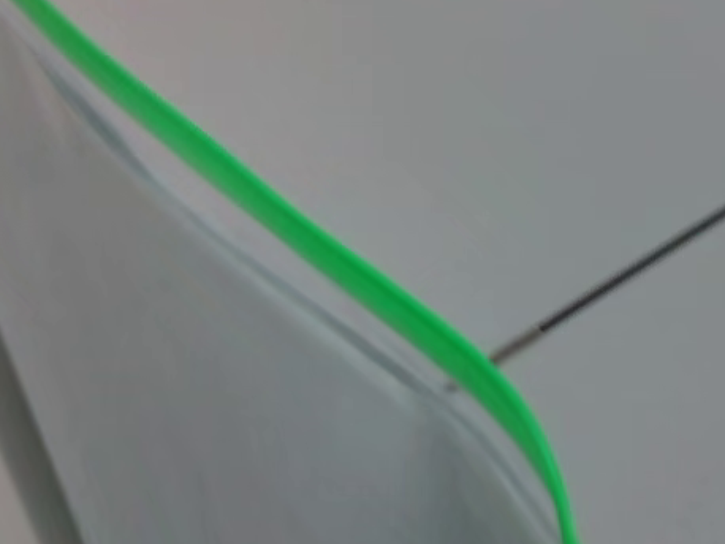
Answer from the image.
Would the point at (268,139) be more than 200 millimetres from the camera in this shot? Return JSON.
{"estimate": true}
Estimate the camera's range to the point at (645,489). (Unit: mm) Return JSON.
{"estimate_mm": 382}
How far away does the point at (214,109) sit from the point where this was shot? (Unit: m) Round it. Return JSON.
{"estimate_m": 0.48}
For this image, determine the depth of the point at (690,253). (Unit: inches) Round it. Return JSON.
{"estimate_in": 15}
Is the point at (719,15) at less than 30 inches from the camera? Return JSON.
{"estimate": true}
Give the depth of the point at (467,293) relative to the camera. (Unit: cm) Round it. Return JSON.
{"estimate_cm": 42}
